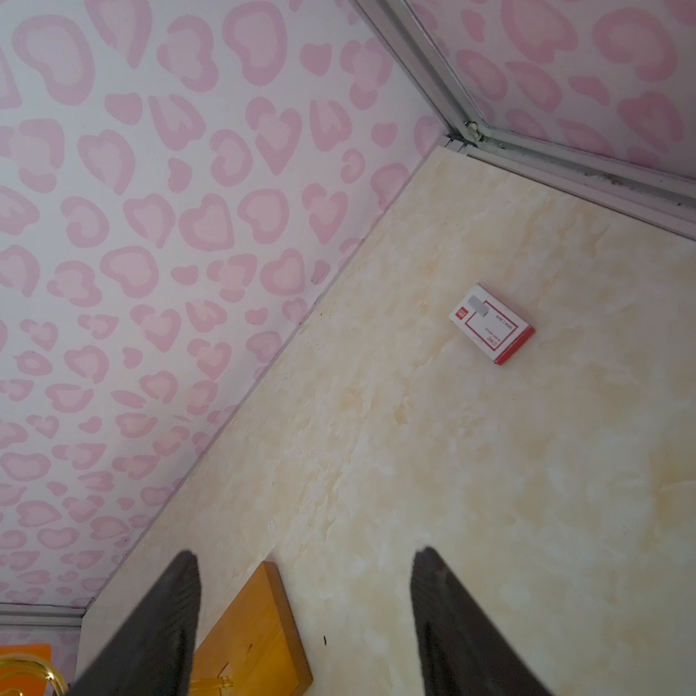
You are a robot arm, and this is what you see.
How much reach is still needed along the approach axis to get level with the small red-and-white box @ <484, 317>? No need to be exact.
approx. 11 inches
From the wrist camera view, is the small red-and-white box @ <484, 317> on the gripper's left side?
no
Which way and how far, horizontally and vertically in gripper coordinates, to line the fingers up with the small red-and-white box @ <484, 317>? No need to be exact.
7 inches to the right; 2 inches down
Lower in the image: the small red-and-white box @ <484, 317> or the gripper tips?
the gripper tips
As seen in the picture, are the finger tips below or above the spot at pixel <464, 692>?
above
